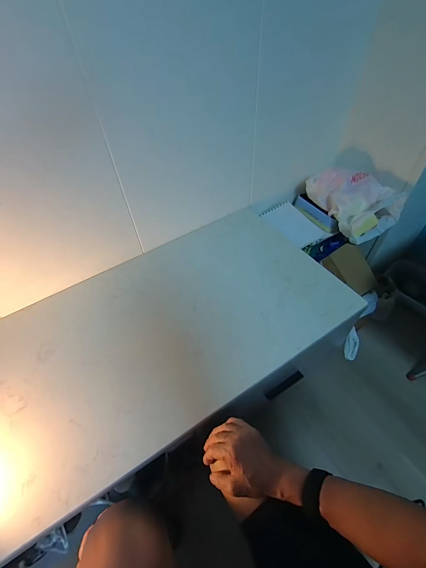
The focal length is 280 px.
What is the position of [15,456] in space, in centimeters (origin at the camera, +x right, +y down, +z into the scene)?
(-36.7, 32.0, 52.4)

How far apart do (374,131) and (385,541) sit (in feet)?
3.435

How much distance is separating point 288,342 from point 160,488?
0.480m

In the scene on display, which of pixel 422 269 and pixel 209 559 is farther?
pixel 422 269

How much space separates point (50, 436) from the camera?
54.2 cm

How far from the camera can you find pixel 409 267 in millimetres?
1160

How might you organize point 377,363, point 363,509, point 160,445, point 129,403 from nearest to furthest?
point 363,509 < point 160,445 < point 129,403 < point 377,363

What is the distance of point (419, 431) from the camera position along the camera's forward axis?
906 mm

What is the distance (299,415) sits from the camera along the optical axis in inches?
36.40

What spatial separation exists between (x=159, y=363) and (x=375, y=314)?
0.949 meters

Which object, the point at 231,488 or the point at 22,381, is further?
the point at 22,381

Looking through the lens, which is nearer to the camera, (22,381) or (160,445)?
(160,445)

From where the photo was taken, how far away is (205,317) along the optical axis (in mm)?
695

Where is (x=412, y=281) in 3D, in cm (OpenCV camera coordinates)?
(81.8, -1.2, 115.7)

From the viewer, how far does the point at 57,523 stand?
1.500 ft

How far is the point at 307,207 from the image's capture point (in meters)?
1.009

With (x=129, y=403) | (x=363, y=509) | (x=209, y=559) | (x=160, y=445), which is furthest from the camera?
(x=209, y=559)

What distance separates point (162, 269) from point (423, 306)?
1.062 m

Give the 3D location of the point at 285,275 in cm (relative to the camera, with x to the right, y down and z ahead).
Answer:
(19.5, -2.3, 75.6)

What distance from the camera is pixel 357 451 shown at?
87.0 cm

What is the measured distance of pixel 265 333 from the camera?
0.654m

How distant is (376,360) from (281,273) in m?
0.576

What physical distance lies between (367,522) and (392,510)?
35mm
